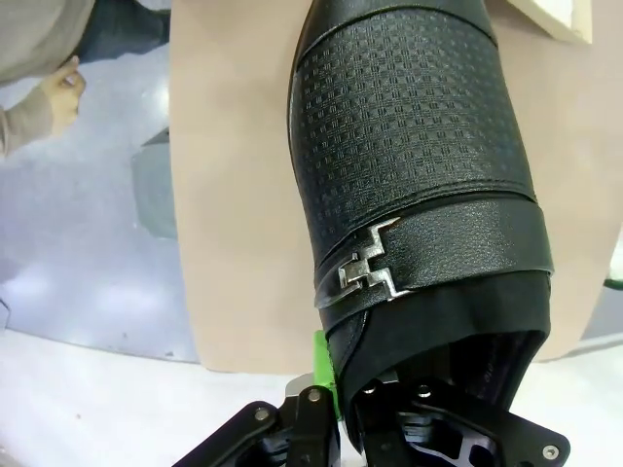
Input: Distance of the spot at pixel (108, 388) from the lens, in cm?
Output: 181.1cm
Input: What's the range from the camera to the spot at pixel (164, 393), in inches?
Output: 70.9in
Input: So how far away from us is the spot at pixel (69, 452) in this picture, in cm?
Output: 222.6cm
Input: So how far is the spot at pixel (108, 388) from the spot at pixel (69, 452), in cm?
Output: 144.1cm
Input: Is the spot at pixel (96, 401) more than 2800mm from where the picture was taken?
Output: nope
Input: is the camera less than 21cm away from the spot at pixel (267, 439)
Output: yep
